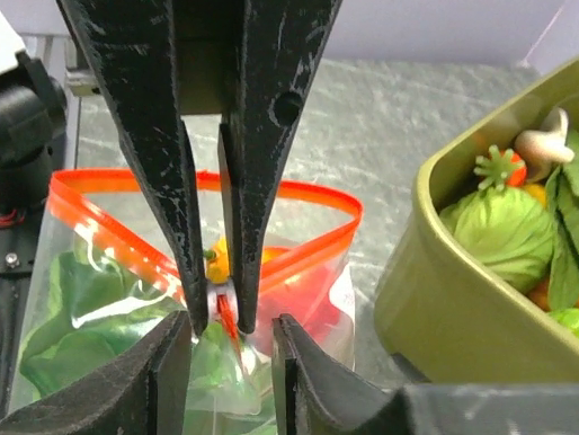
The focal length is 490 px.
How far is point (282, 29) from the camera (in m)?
0.10
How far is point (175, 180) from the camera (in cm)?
12.9
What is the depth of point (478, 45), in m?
0.78
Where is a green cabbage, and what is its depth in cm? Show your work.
Pixel: (500, 223)
Endpoints: (466, 196), (549, 265)
Apparent size = sqrt((549 - 466)^2 + (265 - 196)^2) = 108 px
True size ≈ 8.6 cm
Depth = focal length * true size / apparent size = 490 * 8.6 / 108 = 39.0 cm
